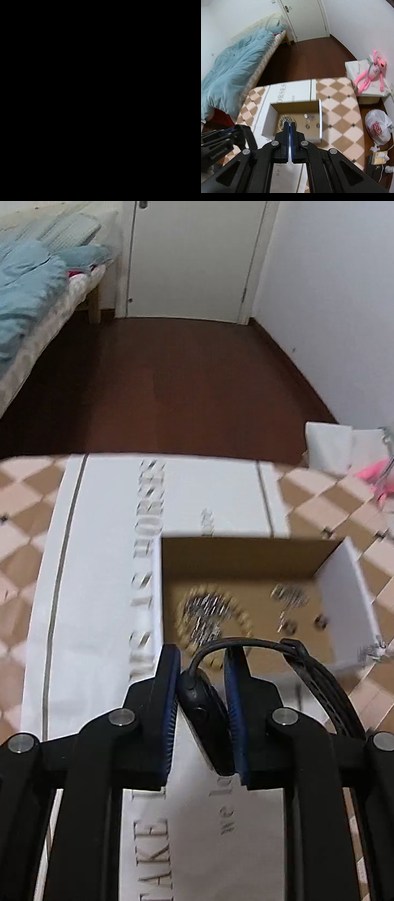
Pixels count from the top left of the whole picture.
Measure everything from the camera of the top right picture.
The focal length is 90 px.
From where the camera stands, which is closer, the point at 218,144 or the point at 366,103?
the point at 218,144

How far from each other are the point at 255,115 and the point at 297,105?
0.22 metres

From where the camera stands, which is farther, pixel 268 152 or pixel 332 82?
pixel 332 82

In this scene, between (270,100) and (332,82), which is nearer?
(332,82)

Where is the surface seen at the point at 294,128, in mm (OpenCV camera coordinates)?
(-3, 37, 104)

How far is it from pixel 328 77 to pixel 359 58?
52.9 centimetres

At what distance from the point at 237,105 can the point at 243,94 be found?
10.4 centimetres

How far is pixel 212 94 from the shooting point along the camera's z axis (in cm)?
38.7

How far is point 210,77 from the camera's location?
1.00 meters

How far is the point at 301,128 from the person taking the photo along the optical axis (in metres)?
0.31

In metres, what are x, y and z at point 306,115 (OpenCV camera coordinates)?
(0.031, 0.069, 0.331)

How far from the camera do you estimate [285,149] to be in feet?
0.24

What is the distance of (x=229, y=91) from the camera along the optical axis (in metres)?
0.44

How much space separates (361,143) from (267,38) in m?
1.36

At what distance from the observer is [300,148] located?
2.98 inches

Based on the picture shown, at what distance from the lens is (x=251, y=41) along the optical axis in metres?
1.41

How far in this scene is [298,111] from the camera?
342mm

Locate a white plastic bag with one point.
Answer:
(378, 126)
